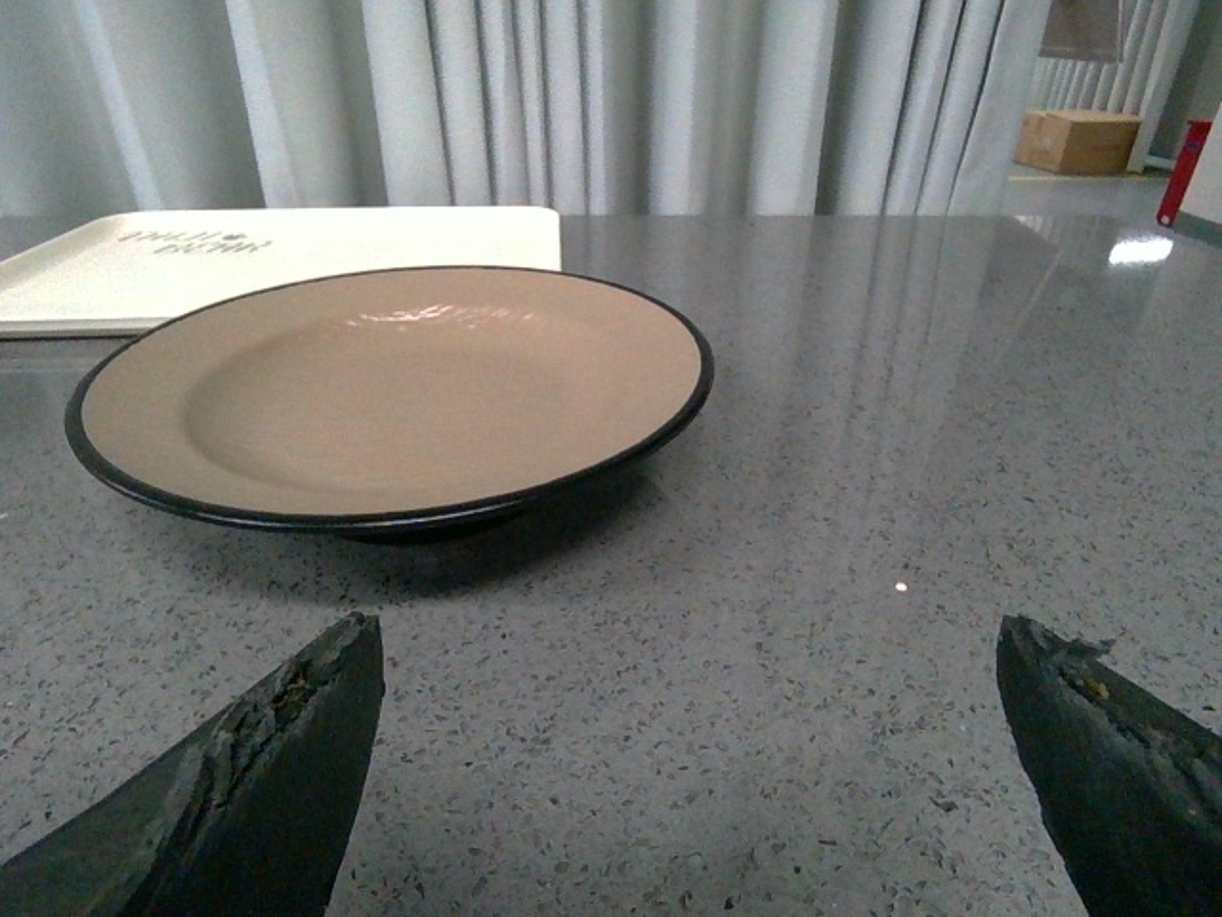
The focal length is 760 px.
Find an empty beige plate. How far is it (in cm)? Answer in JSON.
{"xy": [380, 392], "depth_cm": 33.0}
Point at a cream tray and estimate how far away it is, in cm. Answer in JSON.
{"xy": [268, 258], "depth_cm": 56.7}
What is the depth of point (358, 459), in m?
0.29
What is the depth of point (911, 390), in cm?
37.6
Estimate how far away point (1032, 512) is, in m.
0.28
